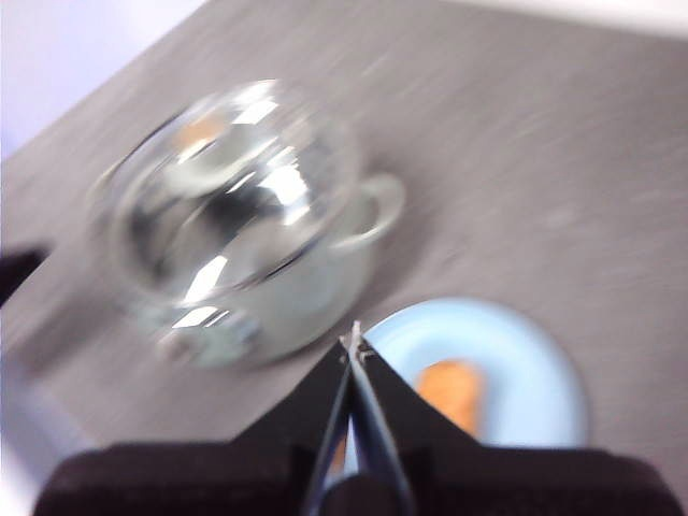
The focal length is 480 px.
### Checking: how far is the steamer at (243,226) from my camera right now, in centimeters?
roughly 55.7cm

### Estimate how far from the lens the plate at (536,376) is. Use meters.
roughly 0.413m

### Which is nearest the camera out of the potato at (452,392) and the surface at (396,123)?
the potato at (452,392)

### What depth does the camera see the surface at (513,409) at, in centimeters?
roughly 40.6cm

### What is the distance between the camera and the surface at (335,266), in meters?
roughly 0.412m

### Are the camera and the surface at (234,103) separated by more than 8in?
yes

